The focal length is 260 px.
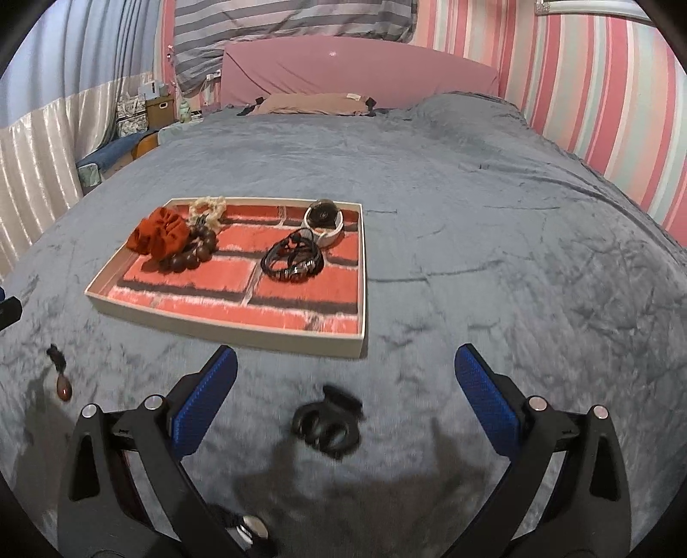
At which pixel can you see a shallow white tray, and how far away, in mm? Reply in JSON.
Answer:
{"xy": [223, 333], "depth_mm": 211}

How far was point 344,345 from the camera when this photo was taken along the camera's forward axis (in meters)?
0.212

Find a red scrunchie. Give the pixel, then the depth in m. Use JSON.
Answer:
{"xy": [159, 234], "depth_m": 0.272}

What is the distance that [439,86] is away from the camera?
54.20 inches

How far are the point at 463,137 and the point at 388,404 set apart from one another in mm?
964

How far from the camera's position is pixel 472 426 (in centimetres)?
17.5

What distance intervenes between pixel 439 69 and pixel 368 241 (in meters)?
1.751

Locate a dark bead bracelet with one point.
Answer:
[193, 253]

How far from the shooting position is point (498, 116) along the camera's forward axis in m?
1.102

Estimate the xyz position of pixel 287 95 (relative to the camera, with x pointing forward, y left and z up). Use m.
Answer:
(1.423, 0.369, 1.158)

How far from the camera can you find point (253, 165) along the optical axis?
59.1 centimetres

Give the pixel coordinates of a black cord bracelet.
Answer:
[292, 260]

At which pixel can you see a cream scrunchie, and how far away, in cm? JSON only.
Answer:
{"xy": [208, 210], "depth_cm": 37.5}

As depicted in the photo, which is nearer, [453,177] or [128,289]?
[128,289]

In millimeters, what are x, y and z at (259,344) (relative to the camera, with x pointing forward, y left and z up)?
(217, 73, -61)

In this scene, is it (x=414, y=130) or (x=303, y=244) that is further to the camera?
(x=414, y=130)

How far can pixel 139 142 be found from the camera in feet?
4.298

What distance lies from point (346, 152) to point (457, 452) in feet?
2.371

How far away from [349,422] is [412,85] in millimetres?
1882

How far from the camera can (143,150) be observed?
1352mm

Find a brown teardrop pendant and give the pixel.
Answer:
[63,389]

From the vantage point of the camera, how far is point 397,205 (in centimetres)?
46.3

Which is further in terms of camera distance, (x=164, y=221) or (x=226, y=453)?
(x=164, y=221)
